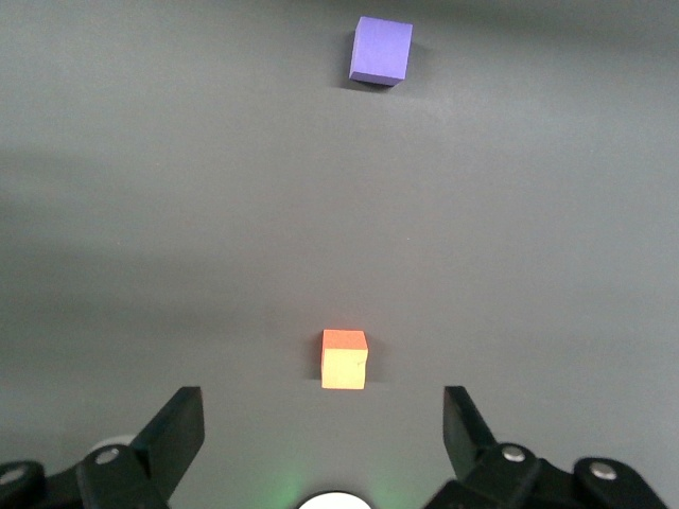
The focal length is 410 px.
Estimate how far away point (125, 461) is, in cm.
10.9
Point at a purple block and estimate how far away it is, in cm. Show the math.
Location: (382, 49)
Edges: (352, 47), (407, 56)
Size in the image = √((407 - 352)² + (56 - 47)²) = 56 px
Actual size ≈ 6.6 cm
Distance = focal length · actual size / size in the image = 410 · 6.6 / 56 = 48.3 cm
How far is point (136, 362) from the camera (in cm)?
61.2
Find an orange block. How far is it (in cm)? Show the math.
Location: (345, 360)
Edges: (343, 389), (345, 330)
Size in the image = √((345 - 343)² + (389 - 330)²) = 59 px
Actual size ≈ 8.4 cm
Distance = focal length · actual size / size in the image = 410 · 8.4 / 59 = 58.4 cm
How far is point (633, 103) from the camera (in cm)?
56.5
